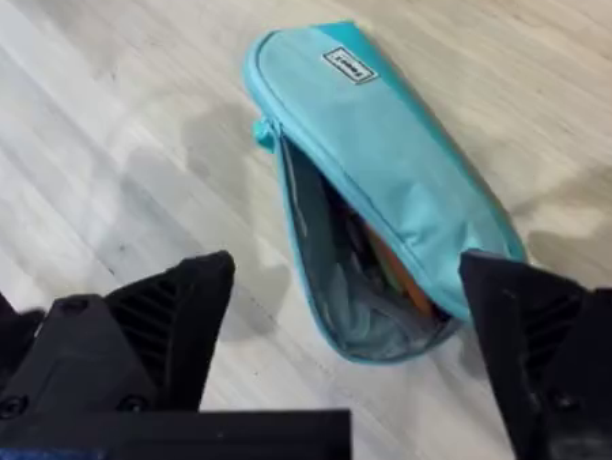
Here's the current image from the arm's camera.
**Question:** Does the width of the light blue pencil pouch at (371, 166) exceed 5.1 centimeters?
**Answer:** Yes

